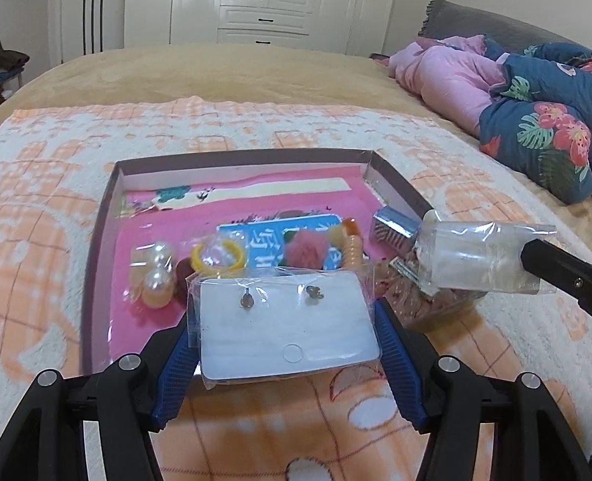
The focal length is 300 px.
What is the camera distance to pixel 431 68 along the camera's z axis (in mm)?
761

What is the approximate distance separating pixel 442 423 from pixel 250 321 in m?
0.072

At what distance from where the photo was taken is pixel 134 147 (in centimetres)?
35.0

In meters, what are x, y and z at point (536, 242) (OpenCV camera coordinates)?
(0.134, 0.002, 0.129)

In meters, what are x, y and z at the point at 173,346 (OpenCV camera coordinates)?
(-0.038, 0.033, 0.084)

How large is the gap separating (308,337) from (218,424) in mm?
95

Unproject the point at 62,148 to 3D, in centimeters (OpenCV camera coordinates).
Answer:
(-34.1, -13.2, 32.9)

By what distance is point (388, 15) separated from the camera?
220.0 centimetres

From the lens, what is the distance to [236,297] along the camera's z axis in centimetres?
10.8

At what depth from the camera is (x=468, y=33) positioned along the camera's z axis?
50.49 inches

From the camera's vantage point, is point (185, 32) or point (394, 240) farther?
point (185, 32)

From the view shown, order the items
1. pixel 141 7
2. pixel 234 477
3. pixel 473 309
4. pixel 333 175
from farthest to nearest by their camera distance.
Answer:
pixel 141 7 > pixel 333 175 > pixel 473 309 > pixel 234 477

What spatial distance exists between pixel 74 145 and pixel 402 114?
69.9cm

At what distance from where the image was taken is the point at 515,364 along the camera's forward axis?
0.194 meters

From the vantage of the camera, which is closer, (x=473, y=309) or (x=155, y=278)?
(x=155, y=278)

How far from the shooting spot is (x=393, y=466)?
136mm

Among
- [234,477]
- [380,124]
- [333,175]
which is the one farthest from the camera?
[380,124]

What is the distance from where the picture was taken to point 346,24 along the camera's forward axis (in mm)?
2211

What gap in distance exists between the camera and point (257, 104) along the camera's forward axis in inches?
20.68

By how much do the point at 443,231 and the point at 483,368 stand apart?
0.126 meters

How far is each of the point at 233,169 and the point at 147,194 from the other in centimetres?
9.6

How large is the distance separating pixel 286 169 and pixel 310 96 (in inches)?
16.27

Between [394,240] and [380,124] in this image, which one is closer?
[394,240]
